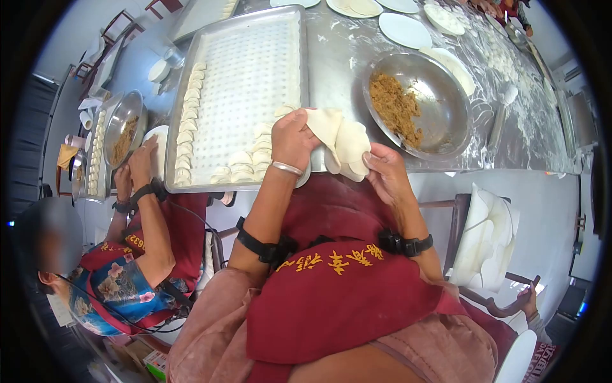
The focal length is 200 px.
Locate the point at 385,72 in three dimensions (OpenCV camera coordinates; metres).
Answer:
(0.192, -0.290, 0.393)

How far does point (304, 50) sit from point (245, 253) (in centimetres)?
47.0

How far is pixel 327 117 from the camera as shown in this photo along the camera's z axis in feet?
1.073

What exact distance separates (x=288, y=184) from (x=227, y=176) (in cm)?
19.0

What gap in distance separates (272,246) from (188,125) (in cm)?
39.9

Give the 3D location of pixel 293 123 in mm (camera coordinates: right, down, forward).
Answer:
(-23, -108, 309)

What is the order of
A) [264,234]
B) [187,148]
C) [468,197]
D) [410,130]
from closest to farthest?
1. [264,234]
2. [410,130]
3. [187,148]
4. [468,197]

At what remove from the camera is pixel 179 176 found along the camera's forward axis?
43.5cm

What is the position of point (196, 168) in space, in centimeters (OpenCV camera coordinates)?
(-29.2, -5.6, 45.5)

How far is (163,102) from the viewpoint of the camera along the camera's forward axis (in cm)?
48.4

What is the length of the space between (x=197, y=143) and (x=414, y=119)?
57.2 cm

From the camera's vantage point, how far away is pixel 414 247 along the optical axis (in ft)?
1.009

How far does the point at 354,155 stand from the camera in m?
0.333

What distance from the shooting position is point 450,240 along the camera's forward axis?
598mm

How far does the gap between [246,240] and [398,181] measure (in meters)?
0.273

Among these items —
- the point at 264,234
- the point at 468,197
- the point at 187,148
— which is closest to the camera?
the point at 264,234

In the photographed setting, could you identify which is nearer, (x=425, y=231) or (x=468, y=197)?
(x=425, y=231)

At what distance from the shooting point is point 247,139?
1.473 feet

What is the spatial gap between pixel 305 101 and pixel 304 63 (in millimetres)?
108

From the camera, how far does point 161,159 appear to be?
46.0cm

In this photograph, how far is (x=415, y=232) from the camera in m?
0.313

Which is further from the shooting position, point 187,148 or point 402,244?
point 187,148
